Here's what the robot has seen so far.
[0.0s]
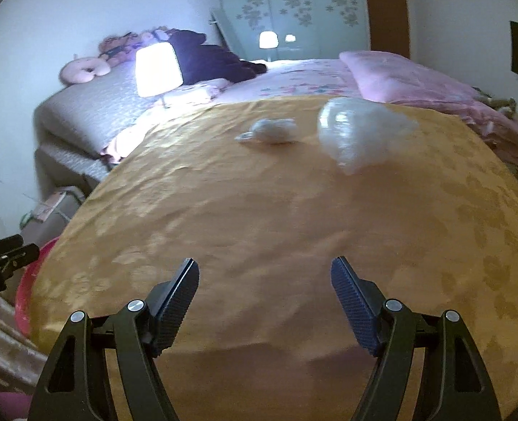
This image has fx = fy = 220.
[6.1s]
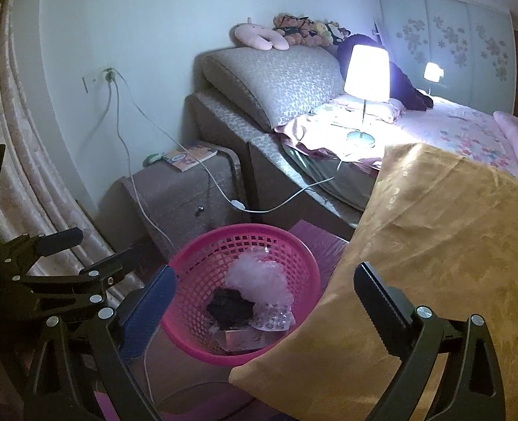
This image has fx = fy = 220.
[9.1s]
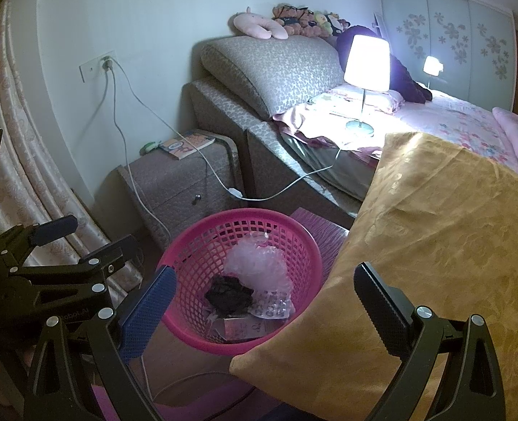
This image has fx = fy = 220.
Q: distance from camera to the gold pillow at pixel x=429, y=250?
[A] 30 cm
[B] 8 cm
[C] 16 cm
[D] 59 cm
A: [C] 16 cm
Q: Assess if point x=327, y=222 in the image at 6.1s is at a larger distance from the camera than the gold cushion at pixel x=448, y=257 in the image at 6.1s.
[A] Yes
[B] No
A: [A] Yes
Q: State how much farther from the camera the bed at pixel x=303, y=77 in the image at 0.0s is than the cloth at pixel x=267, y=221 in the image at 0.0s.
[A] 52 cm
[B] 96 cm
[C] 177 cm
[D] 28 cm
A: [B] 96 cm
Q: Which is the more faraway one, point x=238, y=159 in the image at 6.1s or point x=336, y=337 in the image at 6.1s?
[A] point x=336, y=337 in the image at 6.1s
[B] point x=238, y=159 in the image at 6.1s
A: [B] point x=238, y=159 in the image at 6.1s
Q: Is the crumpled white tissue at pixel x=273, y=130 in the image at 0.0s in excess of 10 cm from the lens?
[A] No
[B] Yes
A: [B] Yes
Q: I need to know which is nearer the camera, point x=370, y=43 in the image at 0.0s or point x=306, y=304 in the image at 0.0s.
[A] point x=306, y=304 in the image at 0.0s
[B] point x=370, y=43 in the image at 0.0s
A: [A] point x=306, y=304 in the image at 0.0s
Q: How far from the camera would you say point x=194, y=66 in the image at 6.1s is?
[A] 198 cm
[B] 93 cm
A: [B] 93 cm
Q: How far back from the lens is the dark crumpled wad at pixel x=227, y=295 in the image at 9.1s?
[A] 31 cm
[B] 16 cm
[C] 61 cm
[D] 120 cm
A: [A] 31 cm
